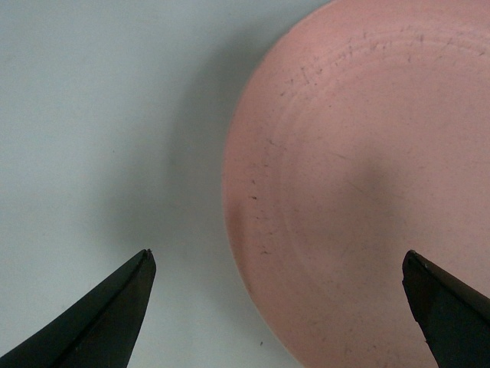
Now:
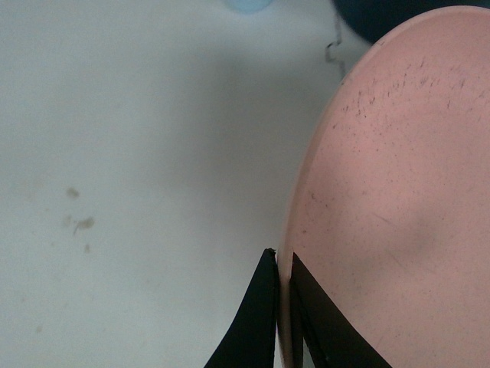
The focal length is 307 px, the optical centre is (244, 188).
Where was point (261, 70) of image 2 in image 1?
out of view
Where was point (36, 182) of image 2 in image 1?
out of view
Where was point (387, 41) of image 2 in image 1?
moved
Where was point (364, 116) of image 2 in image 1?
moved
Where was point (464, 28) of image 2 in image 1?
out of view
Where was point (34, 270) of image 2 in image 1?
out of view
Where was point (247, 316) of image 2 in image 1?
on the gripper
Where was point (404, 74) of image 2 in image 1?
moved
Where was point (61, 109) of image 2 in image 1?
out of view
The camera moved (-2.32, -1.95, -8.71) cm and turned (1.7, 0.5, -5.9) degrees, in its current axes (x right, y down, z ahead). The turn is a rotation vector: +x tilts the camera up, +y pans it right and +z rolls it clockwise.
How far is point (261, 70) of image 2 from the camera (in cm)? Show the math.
Same point in image 1: out of view, so can't triangulate
Estimated depth ≈ 28.2 cm
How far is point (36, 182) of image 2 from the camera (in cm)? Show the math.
Same point in image 1: out of view, so can't triangulate
Estimated depth ≈ 26.9 cm
